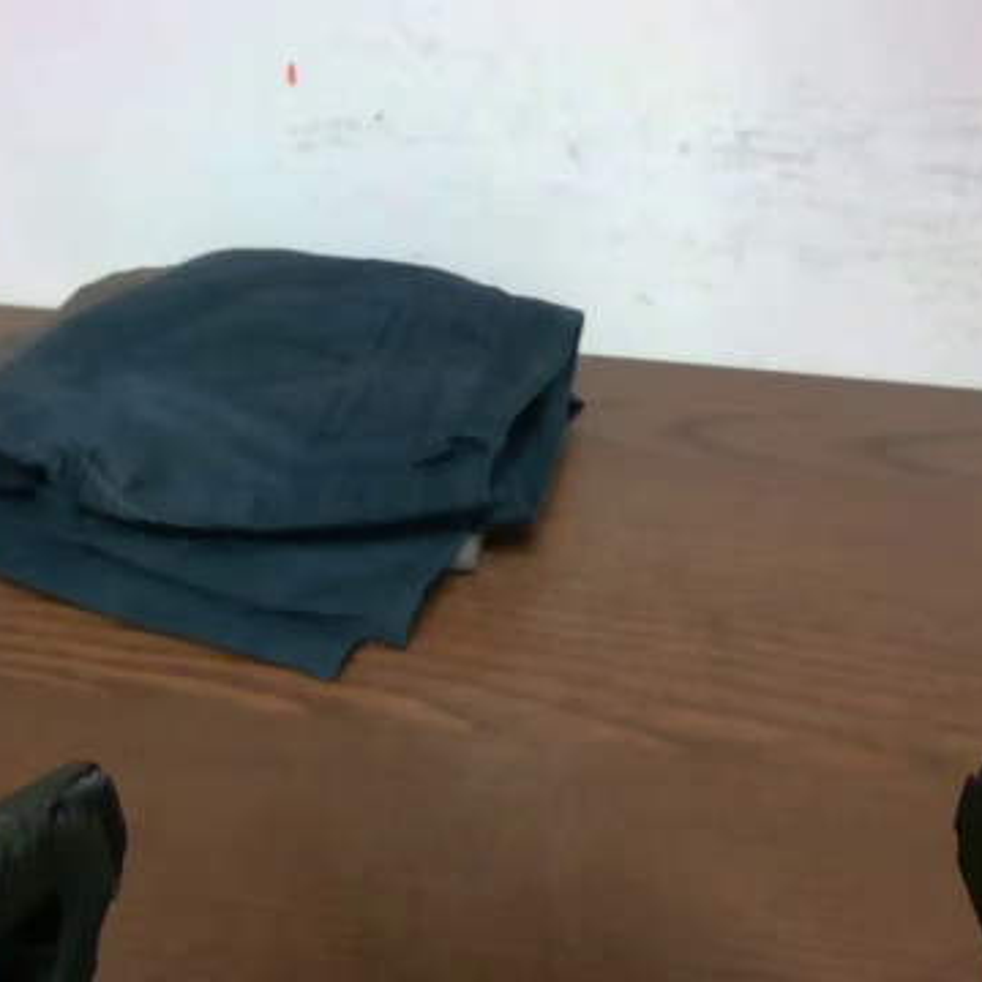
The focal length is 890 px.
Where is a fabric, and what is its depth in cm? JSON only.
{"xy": [225, 467], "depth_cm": 38.1}
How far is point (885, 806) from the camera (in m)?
0.304
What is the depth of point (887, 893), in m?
0.275
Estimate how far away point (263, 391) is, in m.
0.434
